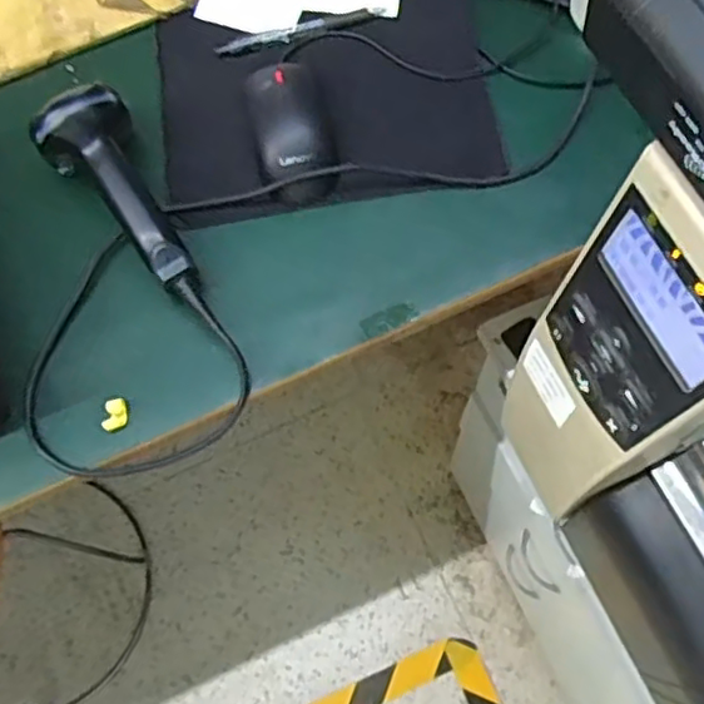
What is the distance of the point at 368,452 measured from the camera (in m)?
1.24

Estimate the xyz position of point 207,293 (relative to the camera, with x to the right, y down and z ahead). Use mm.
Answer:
(-101, -41, 521)

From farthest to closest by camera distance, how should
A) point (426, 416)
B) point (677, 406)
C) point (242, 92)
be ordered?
point (426, 416) > point (242, 92) > point (677, 406)

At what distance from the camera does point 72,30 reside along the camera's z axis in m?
0.61

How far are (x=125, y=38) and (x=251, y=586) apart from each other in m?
0.84

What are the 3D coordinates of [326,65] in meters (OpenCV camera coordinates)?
(-0.020, -0.226, 0.588)

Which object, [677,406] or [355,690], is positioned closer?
[677,406]

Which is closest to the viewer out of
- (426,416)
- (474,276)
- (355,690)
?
(474,276)

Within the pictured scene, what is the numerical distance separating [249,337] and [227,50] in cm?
24.9

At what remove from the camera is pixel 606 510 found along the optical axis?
0.47 metres

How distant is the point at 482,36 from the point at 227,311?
301 millimetres

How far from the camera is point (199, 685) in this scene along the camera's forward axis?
1130mm

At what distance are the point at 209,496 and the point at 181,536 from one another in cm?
7.7

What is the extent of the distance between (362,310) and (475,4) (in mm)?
280

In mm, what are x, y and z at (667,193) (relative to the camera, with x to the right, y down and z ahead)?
(118, -59, 279)

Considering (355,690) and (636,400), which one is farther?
(355,690)

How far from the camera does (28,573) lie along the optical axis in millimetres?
1164

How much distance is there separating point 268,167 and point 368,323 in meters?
0.14

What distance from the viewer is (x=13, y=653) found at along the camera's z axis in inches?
44.68

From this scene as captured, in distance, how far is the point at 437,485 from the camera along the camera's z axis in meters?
1.22

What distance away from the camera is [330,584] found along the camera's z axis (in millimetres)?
1168

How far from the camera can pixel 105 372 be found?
514mm

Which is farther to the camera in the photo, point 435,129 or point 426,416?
point 426,416
